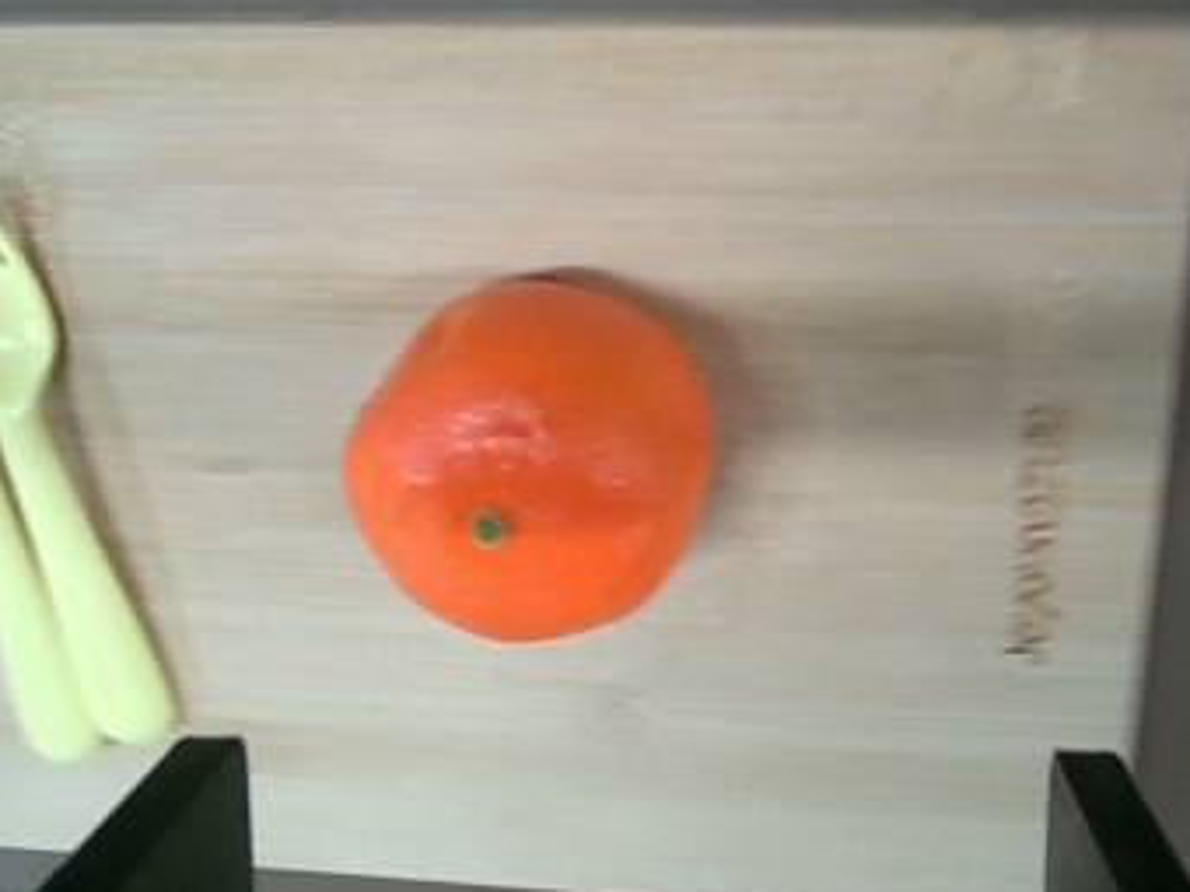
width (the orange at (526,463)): 0.070m.
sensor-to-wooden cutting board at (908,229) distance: 0.292m.
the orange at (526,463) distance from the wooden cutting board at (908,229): 0.096m.
